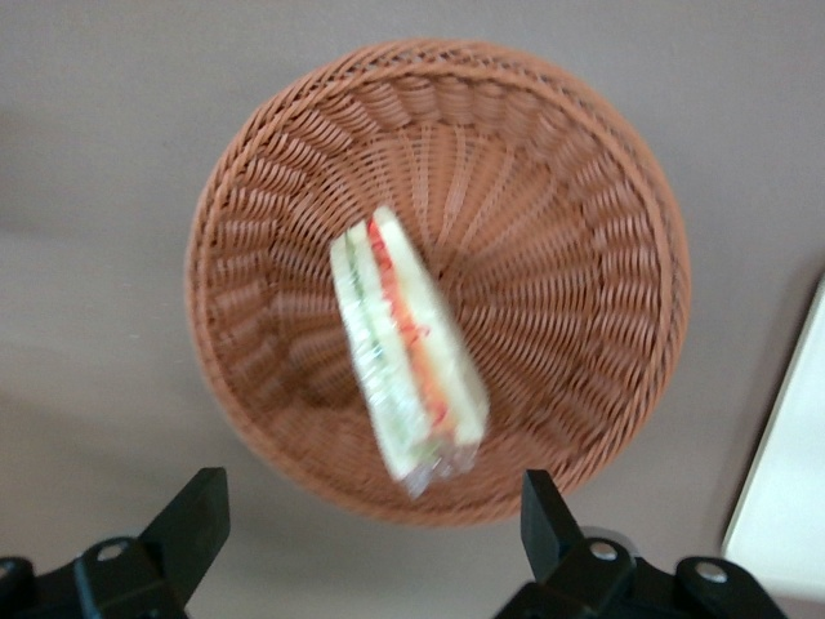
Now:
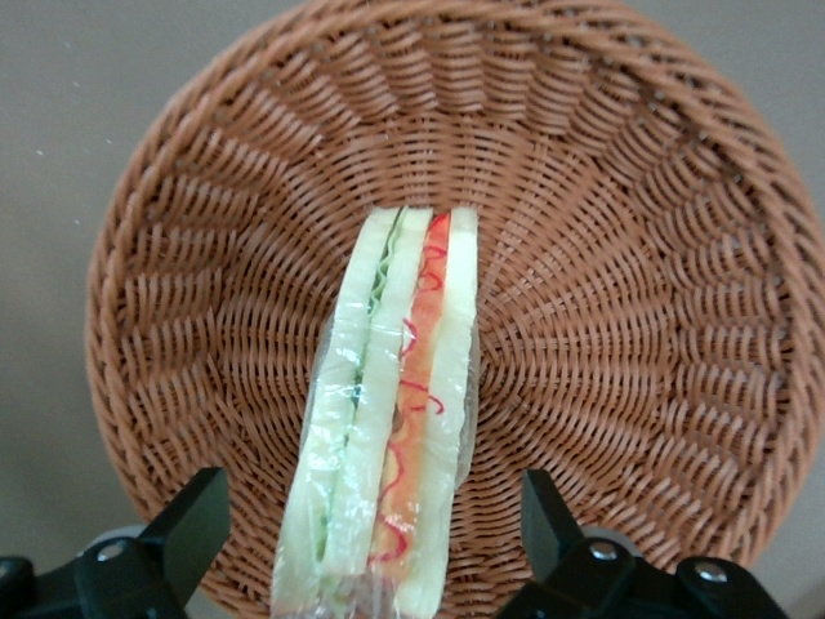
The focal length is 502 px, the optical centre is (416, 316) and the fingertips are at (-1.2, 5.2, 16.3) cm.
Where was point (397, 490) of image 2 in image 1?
[426, 385]
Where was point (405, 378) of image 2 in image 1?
[399, 327]
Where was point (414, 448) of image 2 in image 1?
[423, 360]
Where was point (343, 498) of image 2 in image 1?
[400, 406]
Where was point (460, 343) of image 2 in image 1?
[420, 288]
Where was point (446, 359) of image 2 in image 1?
[416, 301]
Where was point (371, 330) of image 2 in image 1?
[369, 313]
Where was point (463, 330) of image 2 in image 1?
[417, 281]
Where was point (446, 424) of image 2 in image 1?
[434, 338]
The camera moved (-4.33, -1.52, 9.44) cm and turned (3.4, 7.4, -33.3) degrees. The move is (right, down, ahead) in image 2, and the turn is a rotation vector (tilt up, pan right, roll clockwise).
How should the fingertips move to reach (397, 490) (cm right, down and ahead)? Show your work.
Same point in image 1: (426, 385)
Lens distortion: small
With the camera's turn undone = (426, 385) rotated by (-3.4, -7.4, 33.3) degrees = (315, 390)
Shift in y = 390 - 490 = -100 px
Pixels from centre = 390 - 316 = 74 px
Depth = (focal length · move down - pixels from centre · move ahead) / shift = (502 · (-1.52) - 74 · 9.44) / (-100) = (-763.04 - 698.56) / (-100) = -1461.6 / (-100) = 14.6 cm
Right of the camera = (x - centre x) · depth / focal length = (397 - 416) · 14.6 / 502 = -0.6 cm
Down from the camera = (y - centre y) · depth / focal length = (490 - 316) · 14.6 / 502 = 5.1 cm
From the fingertips = (right, down, depth) - fingertips = (-0.6, 5.1, 14.6) - (-1.2, 5.2, 16.3) = (0.6, -0.1, -1.7) cm
Is that point where the fingertips would close? yes
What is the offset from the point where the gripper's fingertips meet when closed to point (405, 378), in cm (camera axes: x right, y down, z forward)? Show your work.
Same point in image 1: (399, 327)
Lens distortion: small
With the camera's turn undone = (399, 327) rotated by (-3.4, -7.4, 33.3) degrees = (325, 326)
Shift in x = 325 - 405 = -80 px
Pixels from centre = 325 - 416 = -91 px
Depth = (focal length · move right - pixels from centre · move ahead) / shift = (502 · (-4.33) - (-91) · 9.44) / (-80) = (-2173.66 - (-859.04)) / (-80) = -1314.62 / (-80) = 16.4 cm
Right of the camera = (x - centre x) · depth / focal length = (405 - 416) · 16.4 / 502 = -0.4 cm
Down from the camera = (y - centre y) · depth / focal length = (378 - 316) · 16.4 / 502 = 2.0 cm
From the fingertips = (right, down, depth) - fingertips = (-0.4, 2.0, 16.4) - (-1.2, 5.2, 16.3) = (0.8, -3.2, 0.1) cm
Is that point where the fingertips would close? no
